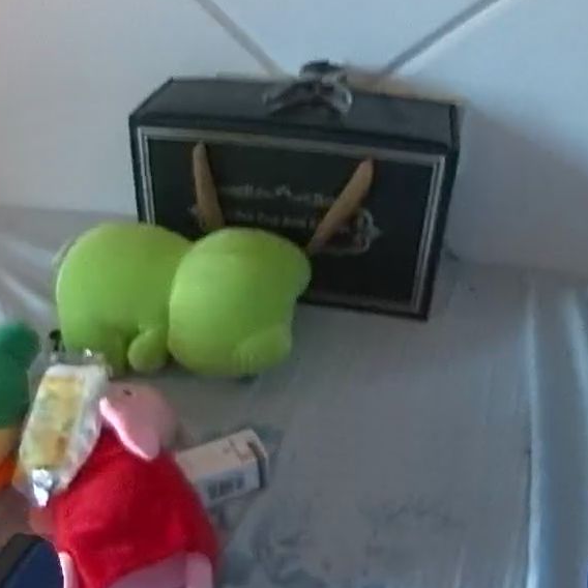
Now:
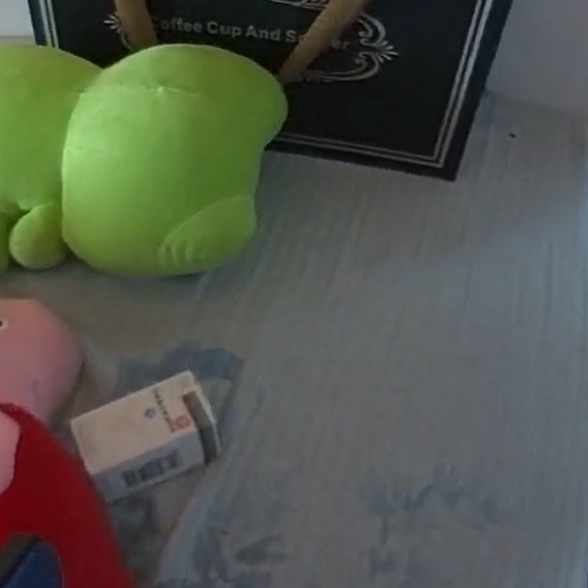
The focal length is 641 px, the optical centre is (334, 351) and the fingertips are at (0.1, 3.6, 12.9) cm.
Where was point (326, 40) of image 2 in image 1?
[335, 226]
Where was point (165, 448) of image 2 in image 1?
[236, 471]
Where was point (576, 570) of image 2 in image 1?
[509, 558]
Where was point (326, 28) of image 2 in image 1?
[335, 218]
